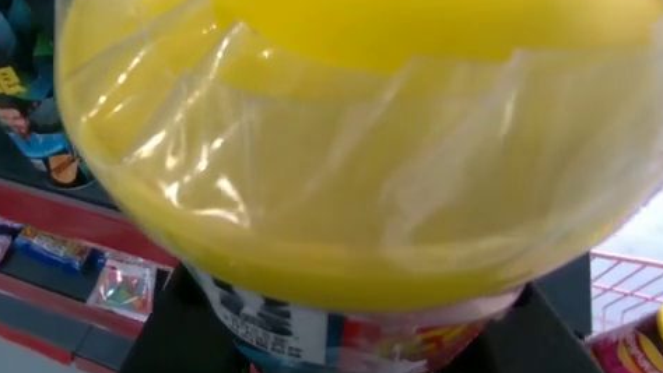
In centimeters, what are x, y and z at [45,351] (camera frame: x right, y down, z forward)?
(-74.7, 43.2, 113.8)

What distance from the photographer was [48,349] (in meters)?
1.13

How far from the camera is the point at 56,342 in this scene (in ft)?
3.69

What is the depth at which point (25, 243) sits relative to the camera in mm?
821

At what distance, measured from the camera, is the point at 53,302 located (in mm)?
797

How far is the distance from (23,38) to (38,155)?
10.5cm

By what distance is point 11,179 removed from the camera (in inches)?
16.22

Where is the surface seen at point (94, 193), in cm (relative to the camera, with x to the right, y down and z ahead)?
(-21.4, 0.7, 39.7)

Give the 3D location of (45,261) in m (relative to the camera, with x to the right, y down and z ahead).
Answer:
(-0.535, 0.142, 0.814)

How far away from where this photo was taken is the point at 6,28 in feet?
0.87

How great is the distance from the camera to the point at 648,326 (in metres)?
0.46

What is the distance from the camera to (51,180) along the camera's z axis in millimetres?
388

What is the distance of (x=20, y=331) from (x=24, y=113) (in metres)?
1.11

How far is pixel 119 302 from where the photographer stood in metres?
0.77
